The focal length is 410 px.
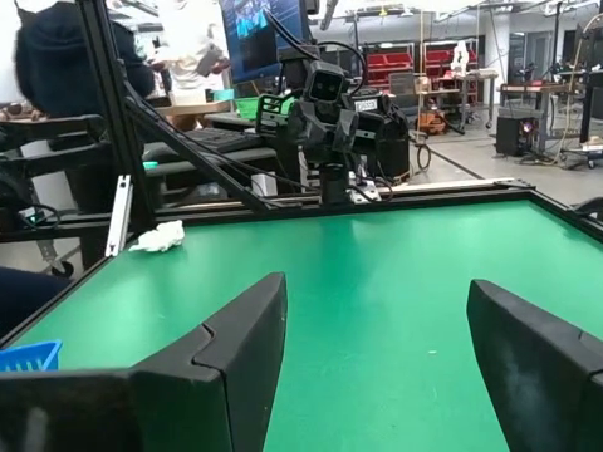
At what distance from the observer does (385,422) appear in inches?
13.07

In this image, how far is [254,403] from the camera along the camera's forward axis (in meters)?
0.078

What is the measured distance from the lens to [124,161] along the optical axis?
0.774 metres

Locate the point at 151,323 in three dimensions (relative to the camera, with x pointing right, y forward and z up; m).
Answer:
(-0.186, 0.525, -0.122)

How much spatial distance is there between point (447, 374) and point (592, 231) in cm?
42.2

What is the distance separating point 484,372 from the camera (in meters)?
0.090

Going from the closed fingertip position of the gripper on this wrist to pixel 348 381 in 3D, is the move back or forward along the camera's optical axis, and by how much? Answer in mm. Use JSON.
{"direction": "forward", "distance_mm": 277}

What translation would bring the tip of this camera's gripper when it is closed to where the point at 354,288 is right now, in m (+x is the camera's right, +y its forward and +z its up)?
(0.053, 0.446, -0.066)

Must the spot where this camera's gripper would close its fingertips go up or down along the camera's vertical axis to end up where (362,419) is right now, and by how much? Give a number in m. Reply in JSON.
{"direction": "down", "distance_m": 0.145}

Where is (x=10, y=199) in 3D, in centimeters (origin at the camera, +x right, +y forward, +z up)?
(-54.3, 80.9, 5.1)

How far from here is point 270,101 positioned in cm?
60.6

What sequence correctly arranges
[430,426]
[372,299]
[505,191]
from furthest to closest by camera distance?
[505,191] > [372,299] > [430,426]

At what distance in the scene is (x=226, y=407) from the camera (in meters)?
0.066

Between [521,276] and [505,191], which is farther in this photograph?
[505,191]

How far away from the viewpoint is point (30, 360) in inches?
13.71

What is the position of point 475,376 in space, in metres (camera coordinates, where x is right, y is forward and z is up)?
(0.164, 0.366, -0.141)

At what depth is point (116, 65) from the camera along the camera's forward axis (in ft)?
2.389

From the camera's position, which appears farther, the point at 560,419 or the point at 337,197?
the point at 337,197

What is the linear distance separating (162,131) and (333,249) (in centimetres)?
40.8

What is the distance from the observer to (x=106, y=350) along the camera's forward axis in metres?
0.477

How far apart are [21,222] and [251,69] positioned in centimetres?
99.0

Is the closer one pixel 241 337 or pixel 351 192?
pixel 241 337

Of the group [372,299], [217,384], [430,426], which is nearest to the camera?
[217,384]

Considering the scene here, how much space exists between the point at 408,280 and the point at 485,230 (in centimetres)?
23.1

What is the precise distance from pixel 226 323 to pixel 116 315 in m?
0.534

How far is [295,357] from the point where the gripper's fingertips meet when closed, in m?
0.345

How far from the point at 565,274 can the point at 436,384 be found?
0.290 meters
